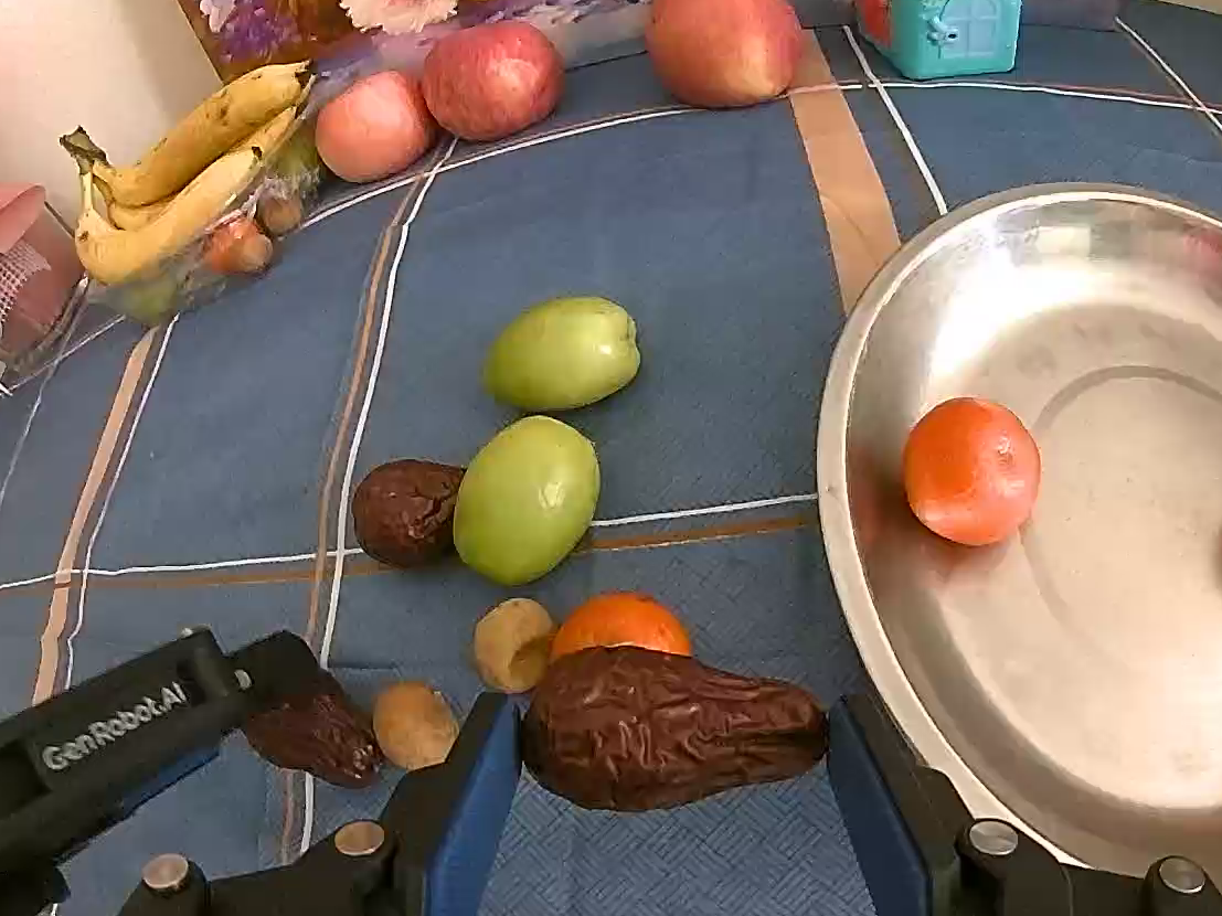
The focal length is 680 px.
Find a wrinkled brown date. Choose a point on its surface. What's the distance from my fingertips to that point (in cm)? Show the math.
Where the fingertips would meet: pixel (674, 720), depth ≈ 12.9 cm
Wrinkled brown date: pixel (630, 730), depth ≈ 10.5 cm
Ahead = object depth - fingertip depth = 10.5 - 12.9 = -2.4 cm
Right of the fingertips ≈ -0.7 cm
Down from the fingertips ≈ -0.5 cm
Straight-line distance = √(ahead² + right² + down²) = √((-2.4)² + (-0.7)² + (-0.5)²) = 2.5 cm
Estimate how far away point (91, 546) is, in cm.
27.4
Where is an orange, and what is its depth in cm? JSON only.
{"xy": [968, 456], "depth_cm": 15.7}
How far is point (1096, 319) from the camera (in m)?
0.193
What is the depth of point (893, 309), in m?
0.181
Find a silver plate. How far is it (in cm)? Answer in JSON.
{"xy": [1109, 680], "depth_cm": 15.3}
